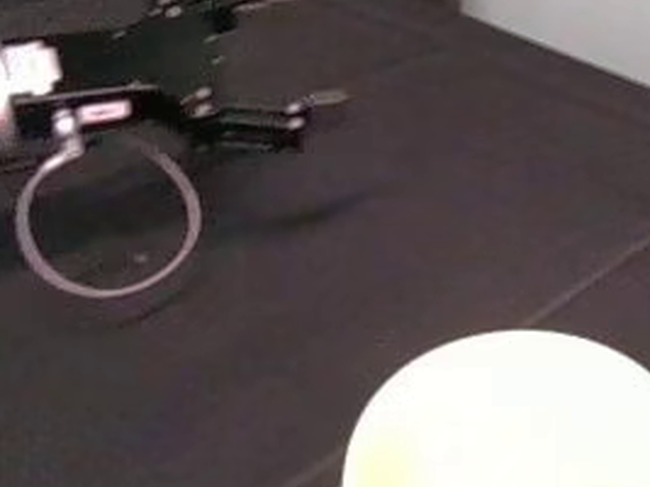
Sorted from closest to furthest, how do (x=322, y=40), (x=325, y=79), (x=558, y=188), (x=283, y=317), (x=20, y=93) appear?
(x=20, y=93), (x=283, y=317), (x=558, y=188), (x=325, y=79), (x=322, y=40)

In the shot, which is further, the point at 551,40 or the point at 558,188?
the point at 551,40

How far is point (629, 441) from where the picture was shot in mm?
168

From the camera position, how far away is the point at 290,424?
0.41 m

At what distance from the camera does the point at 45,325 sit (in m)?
0.49

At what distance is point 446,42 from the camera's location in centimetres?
72.6

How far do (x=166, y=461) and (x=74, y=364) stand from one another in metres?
0.08

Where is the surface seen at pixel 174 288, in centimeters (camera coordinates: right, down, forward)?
(-7.5, 2.3, 50.3)

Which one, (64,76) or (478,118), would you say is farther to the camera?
(478,118)

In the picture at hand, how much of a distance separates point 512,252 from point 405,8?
353 mm

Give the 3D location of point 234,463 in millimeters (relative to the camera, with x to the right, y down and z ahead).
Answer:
(-35, 90, 401)

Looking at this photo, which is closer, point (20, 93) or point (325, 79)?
point (20, 93)

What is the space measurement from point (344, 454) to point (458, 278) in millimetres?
125

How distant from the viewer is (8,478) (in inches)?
16.05

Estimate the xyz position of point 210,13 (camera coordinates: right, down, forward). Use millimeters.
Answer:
(-56, -116, 495)

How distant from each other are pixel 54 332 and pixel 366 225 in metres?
0.17

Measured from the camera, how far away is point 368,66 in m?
0.70

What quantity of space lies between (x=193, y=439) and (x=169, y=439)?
10 mm

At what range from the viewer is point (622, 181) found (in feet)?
1.79

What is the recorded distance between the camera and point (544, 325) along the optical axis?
17.69 inches

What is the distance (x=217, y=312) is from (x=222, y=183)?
123mm

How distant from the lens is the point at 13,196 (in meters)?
0.59

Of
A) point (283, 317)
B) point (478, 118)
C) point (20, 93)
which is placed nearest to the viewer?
point (20, 93)
